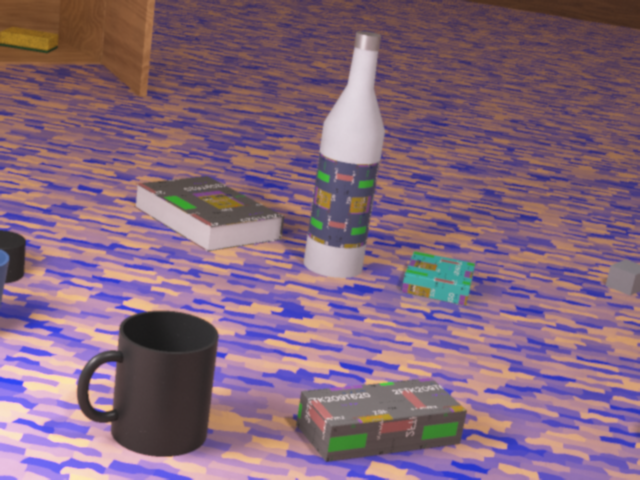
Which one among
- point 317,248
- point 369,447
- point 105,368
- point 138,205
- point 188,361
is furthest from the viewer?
point 138,205

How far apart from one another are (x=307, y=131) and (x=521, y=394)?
3.284 feet

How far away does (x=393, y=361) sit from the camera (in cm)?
118.0

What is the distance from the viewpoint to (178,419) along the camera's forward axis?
93.2 cm

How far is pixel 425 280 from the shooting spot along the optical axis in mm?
1356

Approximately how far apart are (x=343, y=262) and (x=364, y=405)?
398mm

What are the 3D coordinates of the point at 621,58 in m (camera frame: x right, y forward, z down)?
(0.948, 3.461, -0.570)

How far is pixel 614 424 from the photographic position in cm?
111.4

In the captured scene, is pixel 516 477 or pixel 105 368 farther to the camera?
pixel 105 368

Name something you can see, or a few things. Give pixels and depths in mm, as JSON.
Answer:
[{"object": "mug", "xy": [157, 383], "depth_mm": 916}]

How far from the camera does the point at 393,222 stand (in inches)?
63.79

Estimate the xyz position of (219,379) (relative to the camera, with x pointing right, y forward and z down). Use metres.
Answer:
(-0.099, 1.086, 0.138)

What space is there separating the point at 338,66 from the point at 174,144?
0.929 meters

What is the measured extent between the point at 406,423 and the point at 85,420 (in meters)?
0.287

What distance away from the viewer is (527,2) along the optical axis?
426.8 cm

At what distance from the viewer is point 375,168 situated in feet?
4.440

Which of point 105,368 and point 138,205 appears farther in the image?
point 138,205

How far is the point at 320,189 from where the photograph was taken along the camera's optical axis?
1.361m
